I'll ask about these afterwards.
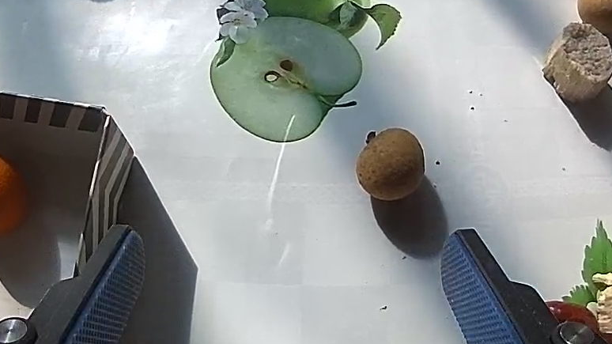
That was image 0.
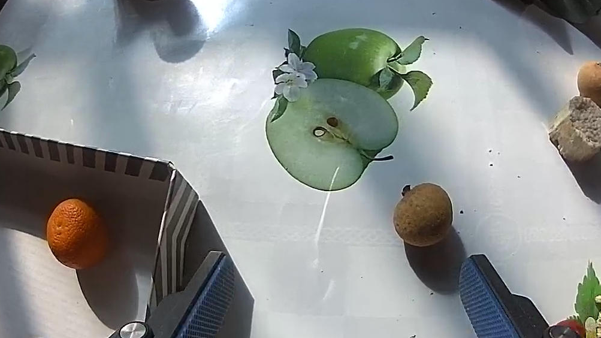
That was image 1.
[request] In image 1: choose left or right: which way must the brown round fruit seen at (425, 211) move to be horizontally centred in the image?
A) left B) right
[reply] A
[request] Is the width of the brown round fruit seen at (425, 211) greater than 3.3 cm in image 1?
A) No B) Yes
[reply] A
